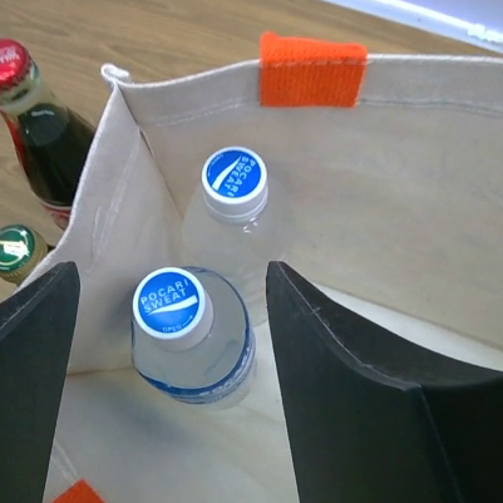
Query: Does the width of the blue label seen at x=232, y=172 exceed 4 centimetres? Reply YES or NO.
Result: NO
